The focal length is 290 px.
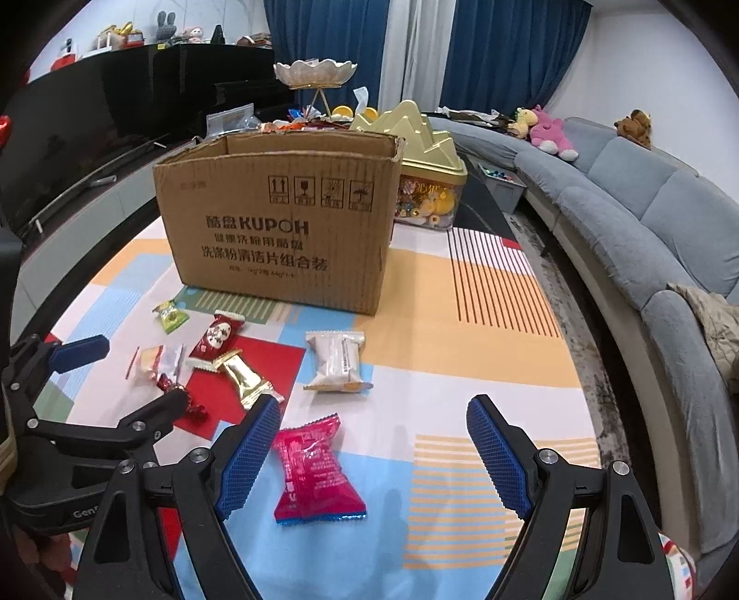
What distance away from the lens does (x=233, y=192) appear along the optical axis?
7.70 inches

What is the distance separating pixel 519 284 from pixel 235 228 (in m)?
0.345

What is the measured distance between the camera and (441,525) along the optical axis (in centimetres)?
15.0

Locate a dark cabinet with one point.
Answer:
[92,139]

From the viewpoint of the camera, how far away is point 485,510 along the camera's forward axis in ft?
0.516

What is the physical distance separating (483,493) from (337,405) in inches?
5.16

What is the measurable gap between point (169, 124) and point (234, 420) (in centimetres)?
201.6

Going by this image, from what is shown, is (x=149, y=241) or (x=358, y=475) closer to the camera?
(x=358, y=475)

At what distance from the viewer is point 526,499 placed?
60 mm

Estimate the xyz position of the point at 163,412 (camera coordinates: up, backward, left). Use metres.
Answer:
(-0.049, -0.113, 0.110)

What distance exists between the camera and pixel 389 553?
13.6cm

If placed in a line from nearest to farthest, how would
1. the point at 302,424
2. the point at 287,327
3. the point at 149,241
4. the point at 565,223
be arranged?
the point at 302,424
the point at 287,327
the point at 149,241
the point at 565,223

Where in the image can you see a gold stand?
(316,74)

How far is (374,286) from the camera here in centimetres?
25.0

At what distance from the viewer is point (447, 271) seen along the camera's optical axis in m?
0.348

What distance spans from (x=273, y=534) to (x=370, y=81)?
9.102ft

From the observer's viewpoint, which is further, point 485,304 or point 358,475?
point 485,304

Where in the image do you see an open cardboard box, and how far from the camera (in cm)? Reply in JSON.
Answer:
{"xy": [281, 231], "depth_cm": 21.9}

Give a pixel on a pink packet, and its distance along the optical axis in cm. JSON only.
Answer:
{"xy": [313, 469], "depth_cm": 14.7}

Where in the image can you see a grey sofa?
[646, 222]

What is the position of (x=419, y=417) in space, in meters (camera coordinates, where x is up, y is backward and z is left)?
(-0.077, -0.210, -0.036)

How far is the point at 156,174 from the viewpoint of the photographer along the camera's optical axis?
182mm
